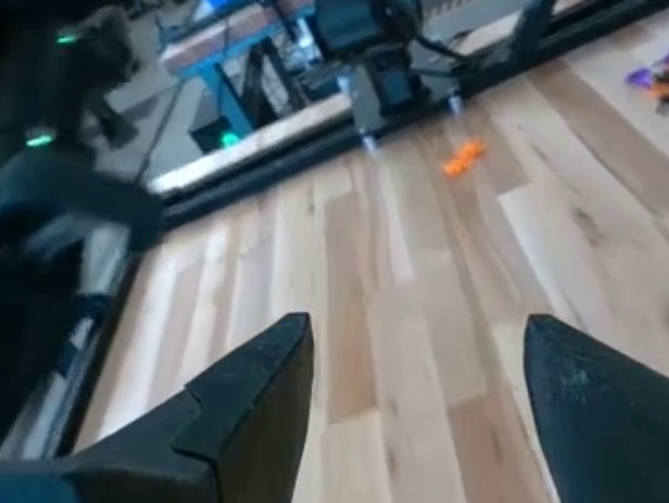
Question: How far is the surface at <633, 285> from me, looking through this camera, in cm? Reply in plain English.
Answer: Somewhere near 37.7 cm.

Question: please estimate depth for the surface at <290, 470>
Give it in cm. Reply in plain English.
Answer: 8.9 cm.

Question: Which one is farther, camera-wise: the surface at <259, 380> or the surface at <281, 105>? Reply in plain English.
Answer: Probably the surface at <281, 105>.

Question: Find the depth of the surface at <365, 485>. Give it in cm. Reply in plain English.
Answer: About 36.3 cm from the camera.

